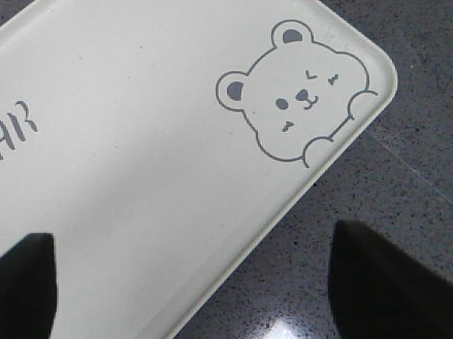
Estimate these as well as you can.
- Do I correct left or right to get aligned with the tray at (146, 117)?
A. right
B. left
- B
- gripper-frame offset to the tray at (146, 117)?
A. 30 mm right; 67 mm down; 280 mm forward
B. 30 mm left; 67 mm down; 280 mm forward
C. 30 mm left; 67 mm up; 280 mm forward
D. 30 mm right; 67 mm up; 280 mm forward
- B
